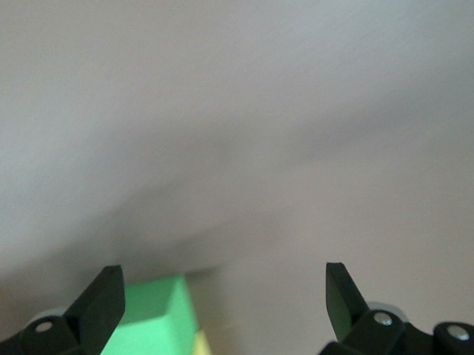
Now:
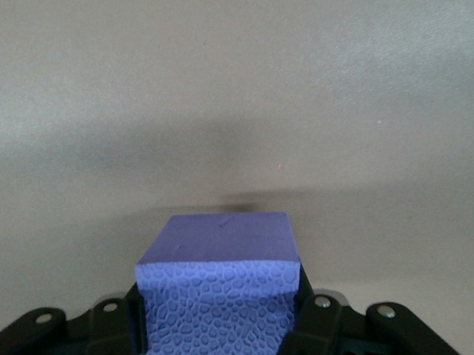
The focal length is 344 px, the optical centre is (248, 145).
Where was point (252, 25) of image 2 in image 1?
[88, 63]
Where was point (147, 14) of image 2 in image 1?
[14, 73]
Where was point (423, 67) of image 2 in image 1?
[215, 63]
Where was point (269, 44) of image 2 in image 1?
[105, 73]
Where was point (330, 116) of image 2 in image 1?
[162, 112]
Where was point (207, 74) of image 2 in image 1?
[69, 105]
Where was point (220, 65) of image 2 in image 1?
[76, 96]
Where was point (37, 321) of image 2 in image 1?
on the gripper
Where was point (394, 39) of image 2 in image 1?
[189, 48]
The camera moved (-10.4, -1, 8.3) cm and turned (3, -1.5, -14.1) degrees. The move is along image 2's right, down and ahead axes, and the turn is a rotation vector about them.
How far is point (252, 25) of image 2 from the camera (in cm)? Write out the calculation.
Match in image 1: (88, 63)
Lens distortion: small
Without the rotation = (88, 63) rotated by (-3, 1.5, 14.1) degrees = (123, 48)
Disparity in x = 123 - 252 = -129 px
Pixels from centre = 123 - 248 = -125 px
Depth = (focal length * move right - pixels from centre * move ahead) / disparity = (344 * (-10.4) - (-125) * 8.3) / (-129) = (-3577.6 - (-1037.5)) / (-129) = -2540.1 / (-129) = 19.7 cm
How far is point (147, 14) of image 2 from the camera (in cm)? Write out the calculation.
Match in image 1: (14, 73)
Lens distortion: small
Without the rotation = (14, 73) rotated by (-3, 1.5, 14.1) degrees = (51, 41)
Disparity in x = 51 - 147 = -96 px
Pixels from centre = 51 - 248 = -197 px
Depth = (focal length * move right - pixels from centre * move ahead) / disparity = (344 * (-10.4) - (-197) * 8.3) / (-96) = (-3577.6 - (-1635.1)) / (-96) = -1942.5 / (-96) = 20.2 cm
